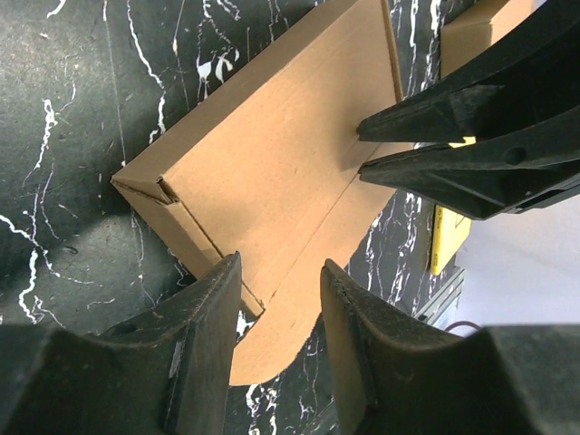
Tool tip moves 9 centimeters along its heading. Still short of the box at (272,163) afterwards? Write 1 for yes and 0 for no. 0
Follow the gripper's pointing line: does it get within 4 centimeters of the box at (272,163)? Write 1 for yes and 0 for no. 1
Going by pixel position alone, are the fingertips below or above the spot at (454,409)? above
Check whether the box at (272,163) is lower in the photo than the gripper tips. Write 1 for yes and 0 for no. 0
